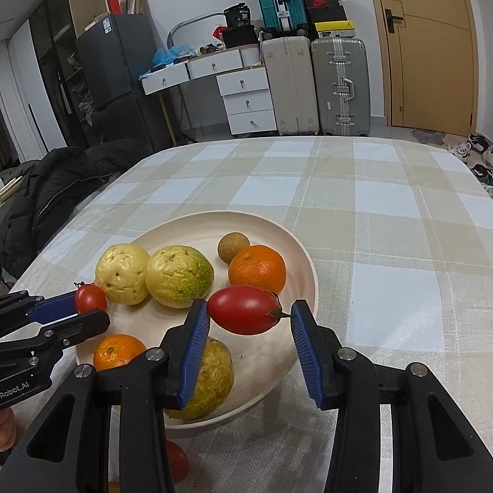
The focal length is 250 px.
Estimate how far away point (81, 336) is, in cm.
13.3
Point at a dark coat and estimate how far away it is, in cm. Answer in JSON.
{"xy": [63, 185], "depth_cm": 59.5}
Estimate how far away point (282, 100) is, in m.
1.45
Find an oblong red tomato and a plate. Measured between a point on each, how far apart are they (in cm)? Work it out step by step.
Oblong red tomato: pixel (244, 309), depth ≈ 10.8 cm
Plate: pixel (295, 251), depth ≈ 19.3 cm
Gap in the image plane ≈ 4.5 cm
Depth gap = 19.3 - 10.8 = 8.5 cm
Distance = √(gap in the image plane² + depth gap²) = √(4.5² + 8.5²) = 9.6 cm
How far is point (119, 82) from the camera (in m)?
1.51
